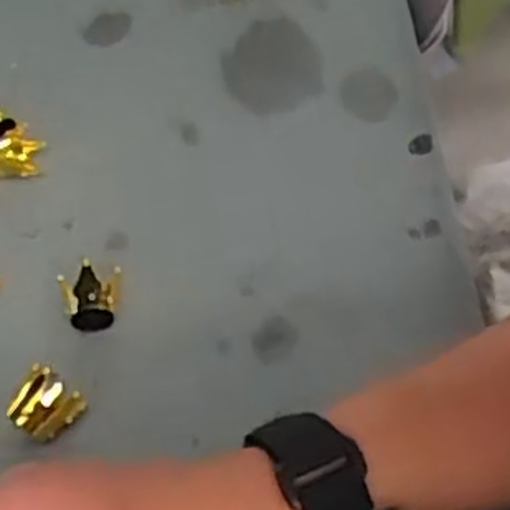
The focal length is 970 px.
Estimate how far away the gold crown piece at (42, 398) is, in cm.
41.4
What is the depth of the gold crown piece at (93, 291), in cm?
45.6
